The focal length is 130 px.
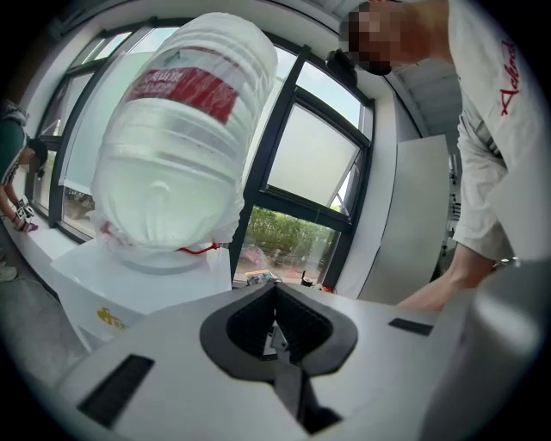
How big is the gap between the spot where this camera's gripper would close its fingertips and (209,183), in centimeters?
14.5

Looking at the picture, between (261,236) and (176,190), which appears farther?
(261,236)

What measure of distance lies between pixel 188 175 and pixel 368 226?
1183 millimetres

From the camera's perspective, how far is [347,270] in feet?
3.329

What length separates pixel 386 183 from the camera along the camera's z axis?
2.747 feet

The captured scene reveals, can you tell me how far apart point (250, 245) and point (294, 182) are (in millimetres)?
597

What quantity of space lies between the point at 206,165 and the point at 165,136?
5.8 cm

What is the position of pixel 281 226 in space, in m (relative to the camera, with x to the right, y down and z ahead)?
(0.050, 0.054, 1.020)

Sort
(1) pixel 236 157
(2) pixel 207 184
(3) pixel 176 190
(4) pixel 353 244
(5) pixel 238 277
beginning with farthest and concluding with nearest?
(4) pixel 353 244 → (5) pixel 238 277 → (1) pixel 236 157 → (2) pixel 207 184 → (3) pixel 176 190

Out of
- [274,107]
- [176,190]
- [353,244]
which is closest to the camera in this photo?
[176,190]

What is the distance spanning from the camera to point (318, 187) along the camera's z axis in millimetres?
1052

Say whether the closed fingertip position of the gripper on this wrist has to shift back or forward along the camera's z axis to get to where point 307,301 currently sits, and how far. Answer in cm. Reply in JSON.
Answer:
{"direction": "back", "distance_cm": 4.2}

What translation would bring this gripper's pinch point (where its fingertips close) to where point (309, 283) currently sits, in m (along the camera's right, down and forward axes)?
(0.214, 0.365, 0.678)

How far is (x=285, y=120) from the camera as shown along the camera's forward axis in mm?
708

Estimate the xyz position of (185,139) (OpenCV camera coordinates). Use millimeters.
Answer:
(-100, -89, 114)

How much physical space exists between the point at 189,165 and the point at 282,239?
98.6 centimetres

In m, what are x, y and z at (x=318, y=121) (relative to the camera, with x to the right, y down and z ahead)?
(0.347, -0.810, 0.883)

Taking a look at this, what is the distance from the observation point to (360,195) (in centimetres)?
102.7

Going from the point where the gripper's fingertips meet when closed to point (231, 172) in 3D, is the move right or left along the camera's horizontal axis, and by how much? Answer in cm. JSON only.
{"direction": "left", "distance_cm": 7.2}

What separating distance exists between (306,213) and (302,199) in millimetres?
101

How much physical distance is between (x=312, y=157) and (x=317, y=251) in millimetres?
869

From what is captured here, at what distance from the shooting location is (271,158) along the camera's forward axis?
2.367 ft

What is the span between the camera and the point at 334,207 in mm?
1170

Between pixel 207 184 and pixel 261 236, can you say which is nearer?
pixel 207 184

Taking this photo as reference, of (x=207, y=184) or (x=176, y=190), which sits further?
(x=207, y=184)

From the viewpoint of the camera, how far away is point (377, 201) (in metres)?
0.896

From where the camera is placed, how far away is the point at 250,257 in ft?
3.376
